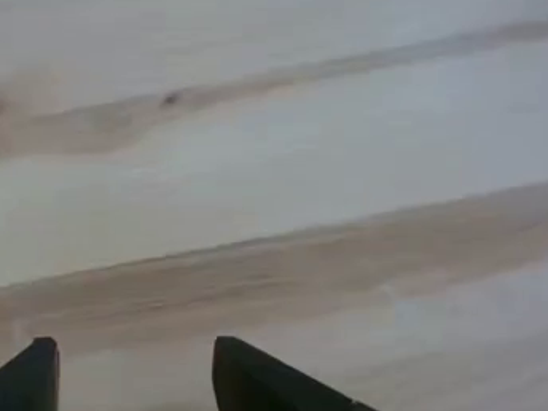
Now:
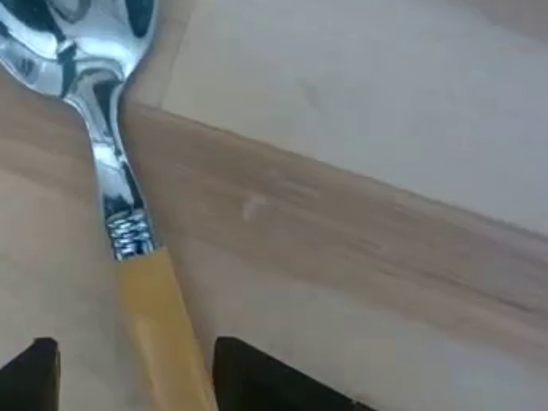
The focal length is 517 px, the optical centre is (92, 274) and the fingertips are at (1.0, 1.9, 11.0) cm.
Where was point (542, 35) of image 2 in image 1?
[110, 147]
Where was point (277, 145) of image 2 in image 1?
[7, 283]
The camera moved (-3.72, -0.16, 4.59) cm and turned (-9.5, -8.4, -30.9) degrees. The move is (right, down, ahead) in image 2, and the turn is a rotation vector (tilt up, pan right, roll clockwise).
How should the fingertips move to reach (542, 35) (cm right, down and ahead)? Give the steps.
Match in image 1: (110, 147)
Lens distortion: small
With the camera's turn undone = (110, 147) rotated by (9.5, 8.4, 30.9) degrees = (278, 102)
Parallax in x = 278 − 542 = -264 px
Pixels from centre = 278 − 92 = 186 px
Depth = (focal length × move right − pixels from centre × move ahead) / parallax = (517 × (-3.72) − 186 × 4.59) / (-264) = (-1923.24 − 853.74) / (-264) = -2776.98 / (-264) = 10.5 cm
Right of the camera ≈ 9.3 cm
Down from the camera ≈ -4.9 cm
Offset = (right, down, depth) − fingertips = (9.3, -4.9, 10.5) − (1.0, 1.9, 11.0) = (8.3, -6.8, -0.5) cm
Would the fingertips close on that exact spot? no
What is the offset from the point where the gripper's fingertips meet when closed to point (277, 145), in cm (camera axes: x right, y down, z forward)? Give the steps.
Match in image 1: (7, 283)
Lens distortion: small
With the camera's turn undone = (7, 283) rotated by (9.5, 8.4, 30.9) degrees = (110, 176)
Parallax in x = 110 − 277 = -167 px
Pixels from centre = 110 − 92 = 18 px
Depth = (focal length × move right − pixels from centre × move ahead) / parallax = (517 × (-3.72) − 18 × 4.59) / (-167) = (-1923.24 − 82.62) / (-167) = -2005.86 / (-167) = 12.0 cm
Right of the camera = (x − centre x) × depth / focal length = (277 − 92) × 12.0 / 517 = 4.3 cm
Down from the camera = (y − centre y) × depth / focal length = (145 − 274) × 12.0 / 517 = -3.0 cm
Offset = (right, down, depth) − fingertips = (4.3, -3.0, 12.0) − (1.0, 1.9, 11.0) = (3.3, -4.9, 1.0) cm
Would the fingertips close on that exact spot? no
